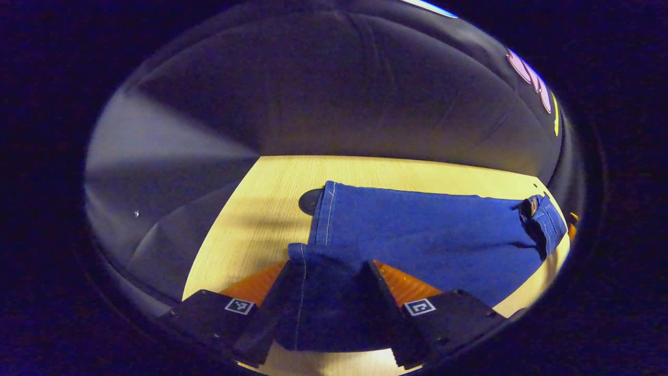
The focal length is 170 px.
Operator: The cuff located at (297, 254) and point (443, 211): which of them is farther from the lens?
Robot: point (443, 211)
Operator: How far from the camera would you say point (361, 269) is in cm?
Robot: 13.4
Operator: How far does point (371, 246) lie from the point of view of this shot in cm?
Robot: 15.9
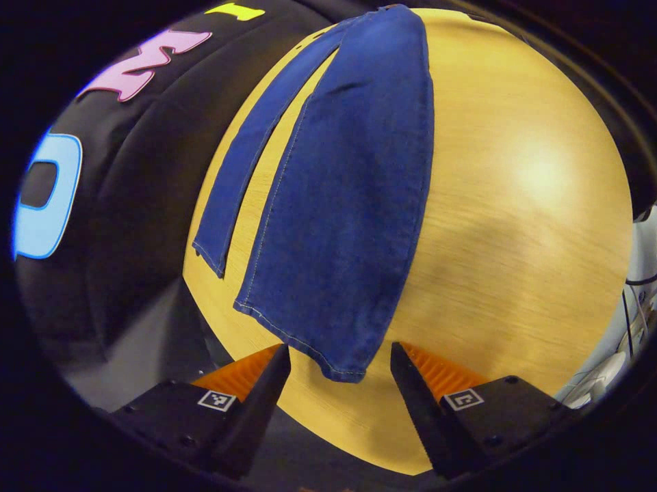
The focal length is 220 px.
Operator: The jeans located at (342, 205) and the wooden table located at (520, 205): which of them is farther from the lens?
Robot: jeans
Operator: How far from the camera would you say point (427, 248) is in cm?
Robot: 12.3
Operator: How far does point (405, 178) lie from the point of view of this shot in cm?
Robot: 13.5
